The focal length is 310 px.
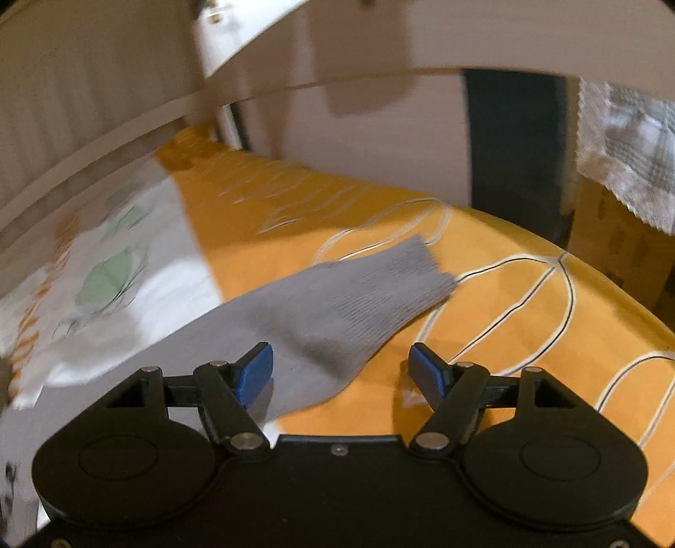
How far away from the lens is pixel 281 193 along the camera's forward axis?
1.078 feet

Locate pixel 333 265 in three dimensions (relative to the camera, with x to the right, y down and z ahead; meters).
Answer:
(-0.005, -0.007, 0.191)

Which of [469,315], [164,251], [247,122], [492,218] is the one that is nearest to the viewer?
[469,315]

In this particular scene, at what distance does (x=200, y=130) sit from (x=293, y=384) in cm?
91.0

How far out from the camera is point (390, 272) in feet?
0.575

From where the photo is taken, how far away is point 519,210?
0.202 meters

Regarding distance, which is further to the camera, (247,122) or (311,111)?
(247,122)

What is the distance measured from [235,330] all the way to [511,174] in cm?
22.2

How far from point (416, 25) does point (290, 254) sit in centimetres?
21.0

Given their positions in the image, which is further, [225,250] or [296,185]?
[296,185]

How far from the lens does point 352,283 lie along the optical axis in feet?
0.582

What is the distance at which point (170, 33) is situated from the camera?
0.705 m

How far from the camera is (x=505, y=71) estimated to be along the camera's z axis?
158 millimetres

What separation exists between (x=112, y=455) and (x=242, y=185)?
397 mm

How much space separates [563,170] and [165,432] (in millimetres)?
244

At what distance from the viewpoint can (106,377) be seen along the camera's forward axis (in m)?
0.191

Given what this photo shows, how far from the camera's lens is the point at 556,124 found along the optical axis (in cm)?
15.4

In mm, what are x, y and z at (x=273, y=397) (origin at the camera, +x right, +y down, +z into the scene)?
(-36, 62, 151)

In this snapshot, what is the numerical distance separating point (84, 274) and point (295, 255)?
1.389 feet

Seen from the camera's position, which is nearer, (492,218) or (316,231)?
(492,218)

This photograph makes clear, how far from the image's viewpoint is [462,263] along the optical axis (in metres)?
0.172

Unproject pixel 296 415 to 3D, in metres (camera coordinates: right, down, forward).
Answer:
(-0.022, 0.068, 0.141)

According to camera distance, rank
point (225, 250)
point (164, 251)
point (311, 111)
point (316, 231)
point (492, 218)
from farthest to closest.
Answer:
1. point (311, 111)
2. point (164, 251)
3. point (225, 250)
4. point (316, 231)
5. point (492, 218)
